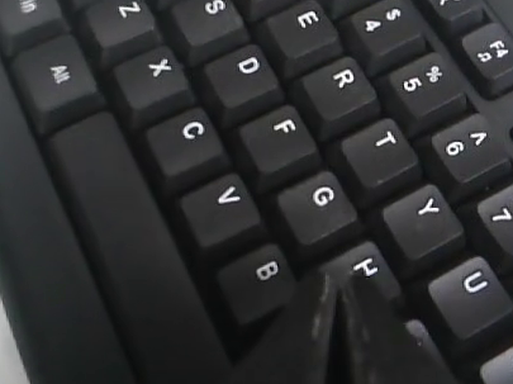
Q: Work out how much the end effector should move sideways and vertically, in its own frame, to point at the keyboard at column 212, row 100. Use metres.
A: Go 0.029 m left and 0.039 m up.
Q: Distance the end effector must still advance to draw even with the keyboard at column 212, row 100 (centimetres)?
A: Something like 4.5 cm.
